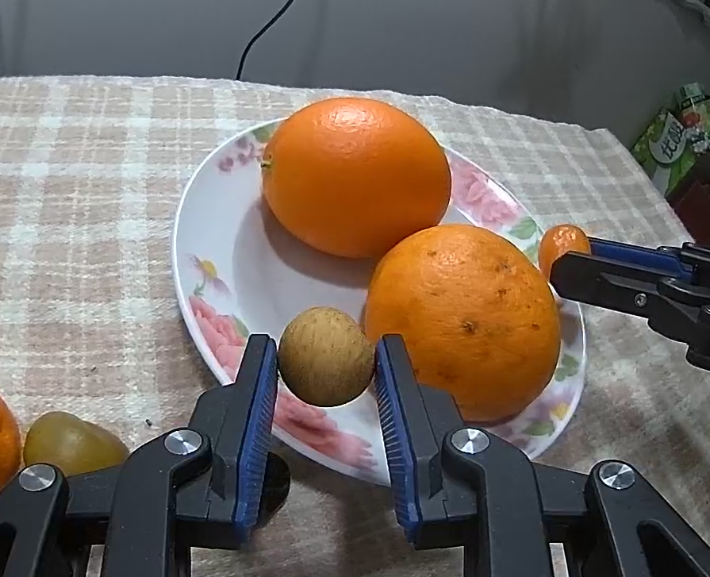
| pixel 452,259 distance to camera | 155 millimeters |
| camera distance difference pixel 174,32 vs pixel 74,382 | 224 millimeters |
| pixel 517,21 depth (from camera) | 477 millimeters |
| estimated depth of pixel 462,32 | 473 millimeters |
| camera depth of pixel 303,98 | 288 millimeters |
